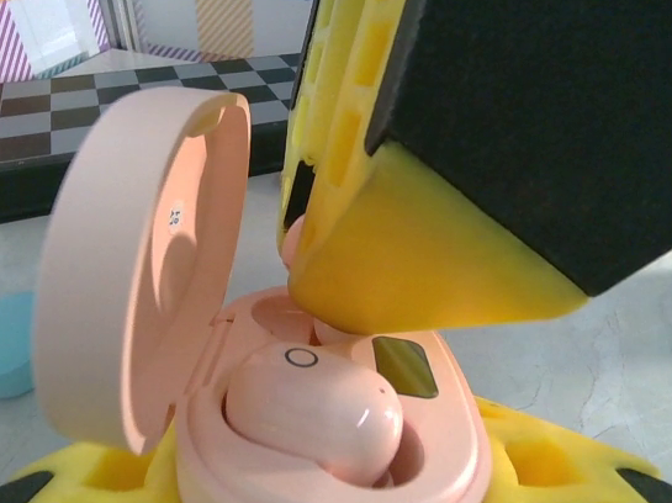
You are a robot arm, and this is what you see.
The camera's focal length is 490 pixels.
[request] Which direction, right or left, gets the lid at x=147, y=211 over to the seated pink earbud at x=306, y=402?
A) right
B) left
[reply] A) right
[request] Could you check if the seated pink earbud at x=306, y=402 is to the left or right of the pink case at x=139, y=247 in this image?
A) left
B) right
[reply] B) right
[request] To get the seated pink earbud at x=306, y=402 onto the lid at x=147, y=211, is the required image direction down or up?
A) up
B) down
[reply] A) up
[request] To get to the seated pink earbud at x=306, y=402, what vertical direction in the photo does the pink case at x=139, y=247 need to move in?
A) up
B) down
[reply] B) down
